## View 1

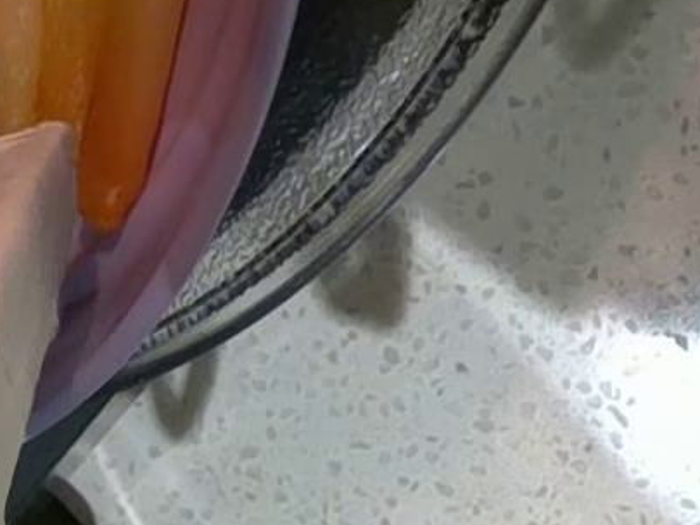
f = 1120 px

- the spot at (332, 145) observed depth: 13.8 cm
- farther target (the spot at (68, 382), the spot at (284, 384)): the spot at (284, 384)
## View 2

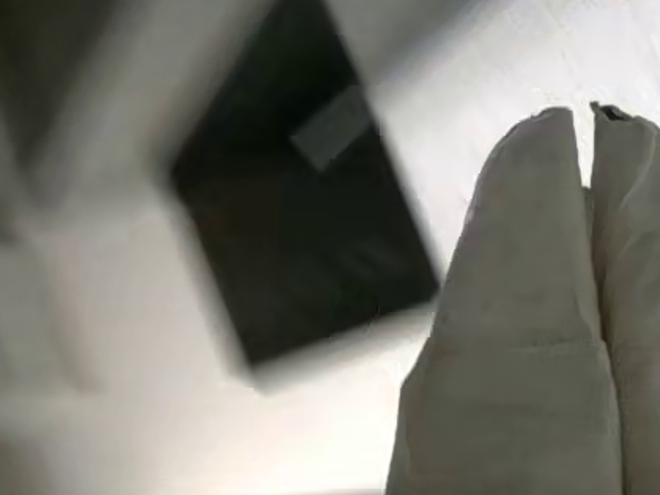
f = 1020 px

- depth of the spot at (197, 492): 100.7 cm
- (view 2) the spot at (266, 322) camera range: 73.8 cm
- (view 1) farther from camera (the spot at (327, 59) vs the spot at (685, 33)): the spot at (685, 33)
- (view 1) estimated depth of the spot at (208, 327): 15.0 cm
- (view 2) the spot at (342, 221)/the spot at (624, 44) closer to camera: the spot at (624, 44)
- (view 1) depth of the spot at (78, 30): 13.7 cm
